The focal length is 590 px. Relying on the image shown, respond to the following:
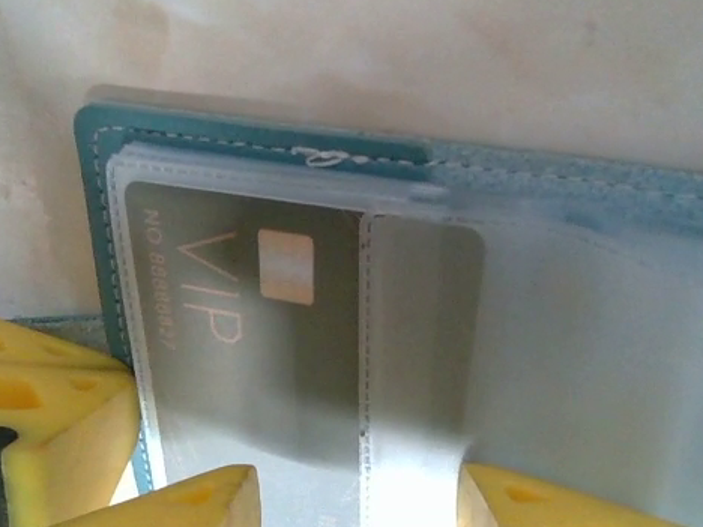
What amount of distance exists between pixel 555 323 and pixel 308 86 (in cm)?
4.6

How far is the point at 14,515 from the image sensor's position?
0.077 m

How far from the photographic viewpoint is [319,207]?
82mm

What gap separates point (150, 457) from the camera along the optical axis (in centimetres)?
11.6

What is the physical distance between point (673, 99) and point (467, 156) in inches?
0.96

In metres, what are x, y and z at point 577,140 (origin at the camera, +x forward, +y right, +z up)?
(0.073, 0.028, 0.015)

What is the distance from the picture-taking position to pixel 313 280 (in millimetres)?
86

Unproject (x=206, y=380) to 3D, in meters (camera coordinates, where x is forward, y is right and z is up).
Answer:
(0.101, -0.025, -0.020)

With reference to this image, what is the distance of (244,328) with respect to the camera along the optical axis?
0.094 meters

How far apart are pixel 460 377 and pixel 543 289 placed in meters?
0.018

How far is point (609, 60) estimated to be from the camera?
68 mm

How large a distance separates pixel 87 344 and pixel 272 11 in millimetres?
77

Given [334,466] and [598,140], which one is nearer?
[598,140]

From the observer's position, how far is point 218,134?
0.086 meters

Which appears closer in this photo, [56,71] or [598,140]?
[598,140]

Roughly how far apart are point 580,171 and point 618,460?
40 mm

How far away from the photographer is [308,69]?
0.265ft

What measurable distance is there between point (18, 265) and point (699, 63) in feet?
0.394

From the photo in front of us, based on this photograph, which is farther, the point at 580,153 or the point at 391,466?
the point at 391,466

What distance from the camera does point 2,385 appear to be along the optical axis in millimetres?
90

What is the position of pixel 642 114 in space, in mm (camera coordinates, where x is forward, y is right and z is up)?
(69, 34, 17)
